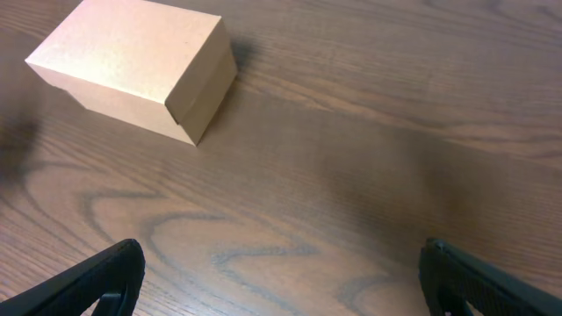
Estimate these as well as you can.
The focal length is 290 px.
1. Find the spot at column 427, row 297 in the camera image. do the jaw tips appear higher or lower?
Higher
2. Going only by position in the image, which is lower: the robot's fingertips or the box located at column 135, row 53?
The robot's fingertips
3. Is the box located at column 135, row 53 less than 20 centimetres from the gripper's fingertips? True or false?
False
